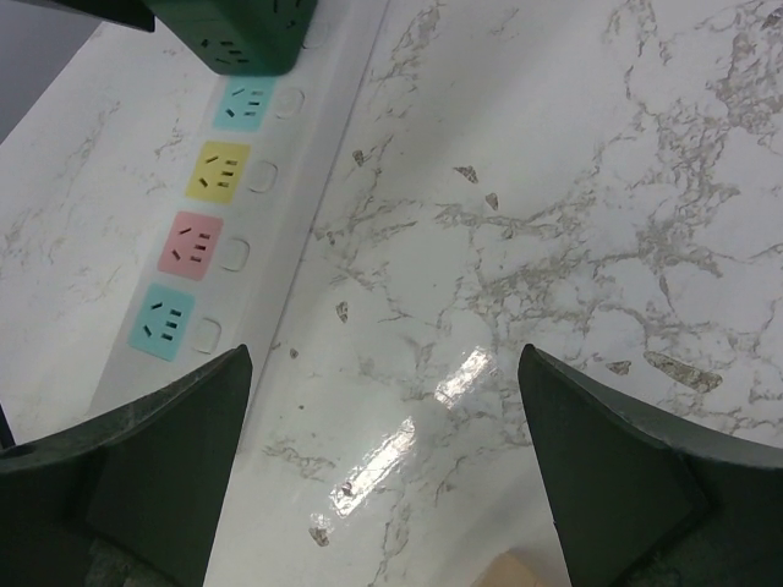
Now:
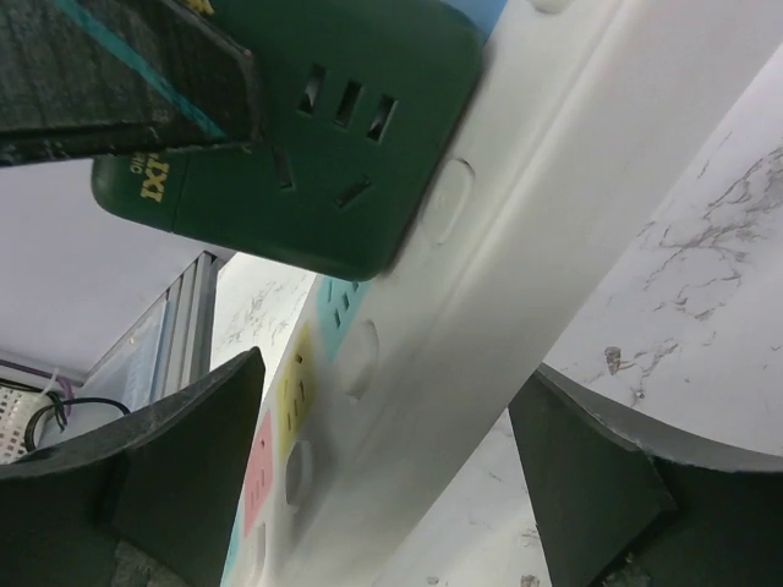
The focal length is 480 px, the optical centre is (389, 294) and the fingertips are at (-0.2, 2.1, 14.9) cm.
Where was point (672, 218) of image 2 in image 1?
[373, 62]
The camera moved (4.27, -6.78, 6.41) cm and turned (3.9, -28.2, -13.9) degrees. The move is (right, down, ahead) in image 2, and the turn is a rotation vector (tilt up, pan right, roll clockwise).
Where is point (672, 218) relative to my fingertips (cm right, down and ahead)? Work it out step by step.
Same point in image 1: (373, 62)
Lens distortion: small
Corrected for the turn = (373, 62) rotated by (-3.9, 28.2, 13.9) degrees = (683, 106)
Shift in y = 106 - 218 = -112 px
Pixels from centre = 106 - 294 = -188 px
Depth = (focal length * move down - pixels from centre * move ahead) / shift = (480 * (-6.78) - (-188) * 6.41) / (-112) = (-3254.4 - (-1205.08)) / (-112) = -2049.32 / (-112) = 18.3 cm
Right of the camera = (x - centre x) * depth / focal length = (672 - 389) * 18.3 / 480 = 10.8 cm
Down from the camera = (y - centre y) * depth / focal length = (218 - 294) * 18.3 / 480 = -2.9 cm
From the fingertips = (right, down, depth) - fingertips = (10.8, -2.9, 18.3) - (-0.2, 2.1, 14.9) = (11.0, -5.0, 3.4) cm
Between the fingers? no
